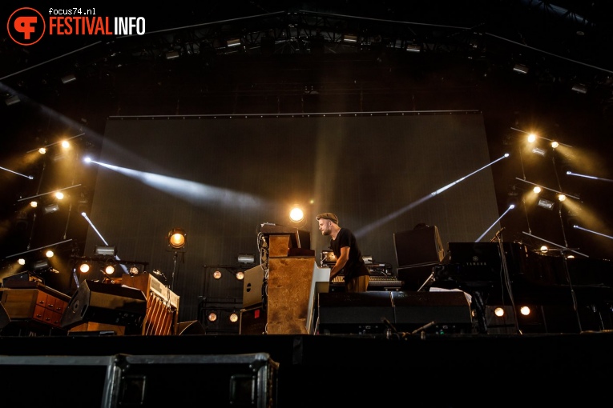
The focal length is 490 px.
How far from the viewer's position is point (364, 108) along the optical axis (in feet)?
36.9

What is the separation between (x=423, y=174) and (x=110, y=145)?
696 centimetres

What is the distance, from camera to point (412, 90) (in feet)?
37.0

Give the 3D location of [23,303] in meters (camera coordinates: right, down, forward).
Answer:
(-3.36, 1.19, 5.82)

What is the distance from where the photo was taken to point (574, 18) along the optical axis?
876 centimetres

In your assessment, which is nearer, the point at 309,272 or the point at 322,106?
the point at 309,272

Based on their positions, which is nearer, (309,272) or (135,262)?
(309,272)

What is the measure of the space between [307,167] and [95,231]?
4.63 metres

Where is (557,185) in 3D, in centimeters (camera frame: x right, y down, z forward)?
(529, -40, 1035)

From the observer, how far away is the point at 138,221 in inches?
405

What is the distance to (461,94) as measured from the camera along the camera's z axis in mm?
11242

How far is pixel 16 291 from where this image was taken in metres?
5.90

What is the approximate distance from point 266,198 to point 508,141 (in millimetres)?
5393

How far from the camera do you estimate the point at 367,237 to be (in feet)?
32.8

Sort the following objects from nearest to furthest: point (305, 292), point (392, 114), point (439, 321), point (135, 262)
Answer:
point (439, 321) → point (305, 292) → point (135, 262) → point (392, 114)

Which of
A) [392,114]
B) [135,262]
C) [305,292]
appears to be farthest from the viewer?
[392,114]

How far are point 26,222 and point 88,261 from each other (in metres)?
1.97

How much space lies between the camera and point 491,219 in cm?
1002

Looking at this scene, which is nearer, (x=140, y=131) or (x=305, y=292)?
(x=305, y=292)

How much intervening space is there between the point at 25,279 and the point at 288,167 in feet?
19.2

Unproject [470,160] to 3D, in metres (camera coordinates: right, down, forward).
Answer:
(3.53, -0.94, 10.55)

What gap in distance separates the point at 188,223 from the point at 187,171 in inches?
47.4

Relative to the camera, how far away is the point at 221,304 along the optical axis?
9.49m
